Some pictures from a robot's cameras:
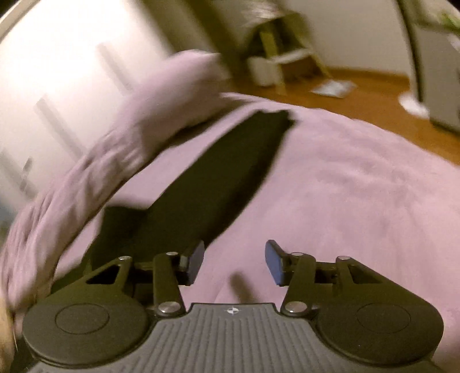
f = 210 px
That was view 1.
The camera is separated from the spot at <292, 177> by 10 inches.
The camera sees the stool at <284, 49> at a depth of 69 inches.
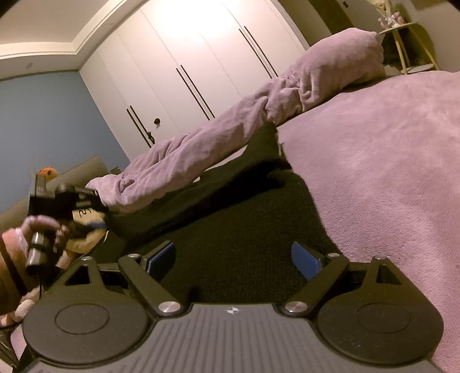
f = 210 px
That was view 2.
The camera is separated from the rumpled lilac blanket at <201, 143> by 27 inches.
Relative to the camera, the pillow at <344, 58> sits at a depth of 18 inches.
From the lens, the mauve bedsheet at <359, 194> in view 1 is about 7 inches away.
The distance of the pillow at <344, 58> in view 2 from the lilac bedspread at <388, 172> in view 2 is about 20 inches.
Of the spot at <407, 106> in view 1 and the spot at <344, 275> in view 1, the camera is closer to the spot at <344, 275> in view 1.
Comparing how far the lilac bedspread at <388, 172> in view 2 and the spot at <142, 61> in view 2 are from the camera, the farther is the spot at <142, 61> in view 2.
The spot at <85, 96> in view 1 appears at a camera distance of 60 inches.
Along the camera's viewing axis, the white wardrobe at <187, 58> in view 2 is 77 inches out.
